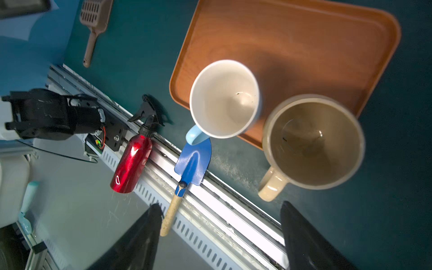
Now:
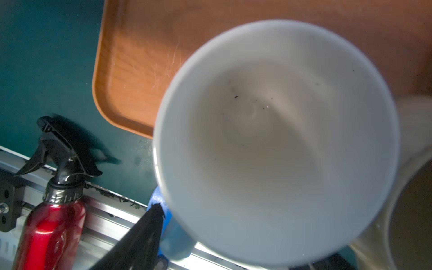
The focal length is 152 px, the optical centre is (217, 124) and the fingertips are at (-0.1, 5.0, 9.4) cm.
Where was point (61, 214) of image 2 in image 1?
[143, 142]
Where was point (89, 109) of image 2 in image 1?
[165, 94]
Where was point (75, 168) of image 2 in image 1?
[154, 120]
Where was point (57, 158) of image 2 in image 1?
[147, 114]
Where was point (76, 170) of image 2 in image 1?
[154, 121]
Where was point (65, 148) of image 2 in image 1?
[151, 110]
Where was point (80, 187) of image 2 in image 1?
[153, 132]
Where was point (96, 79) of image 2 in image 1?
[172, 78]
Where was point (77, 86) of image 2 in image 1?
[162, 81]
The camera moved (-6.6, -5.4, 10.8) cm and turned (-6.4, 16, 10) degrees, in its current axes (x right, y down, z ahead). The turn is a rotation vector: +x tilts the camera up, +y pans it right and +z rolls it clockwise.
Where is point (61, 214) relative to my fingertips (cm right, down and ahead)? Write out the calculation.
In image 1: (143, 142)
Lens distortion: small
Corrected for the turn = (143, 142) rotated by (6.4, -16, -10) degrees = (86, 146)
Shift in y = 146 - 214 = -68 px
Pixels from centre = 146 - 124 = 22 px
Depth = (focal length · move down - pixels from centre · move ahead) / shift = (152 · (-5.4) - 22 · 10.8) / (-68) = (-820.8 - 237.6) / (-68) = -1058.4 / (-68) = 15.6 cm
Right of the camera ≈ -16.0 cm
Down from the camera ≈ 8.7 cm
From the fingertips = (right, down, depth) - fingertips = (-16.0, 8.7, 15.6) - (-0.1, 5.0, 9.4) = (-15.9, 3.7, 6.2) cm
Would closing now pinch that exact spot? no
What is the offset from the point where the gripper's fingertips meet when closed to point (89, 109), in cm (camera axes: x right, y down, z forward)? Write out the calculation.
In image 1: (165, 94)
Lens distortion: small, but non-square pixels can throw off triangulation
Depth by eye ≈ 17.4 cm
Right of the camera = (x - centre x) · depth / focal length = (89 - 217) · 17.4 / 152 = -14.7 cm
Down from the camera = (y - centre y) · depth / focal length = (109 - 124) · 17.4 / 152 = -1.7 cm
From the fingertips = (right, down, depth) - fingertips = (-14.7, -1.7, 17.4) - (-0.1, 5.0, 9.4) = (-14.6, -6.7, 8.0) cm
Would closing now pinch that exact spot? no
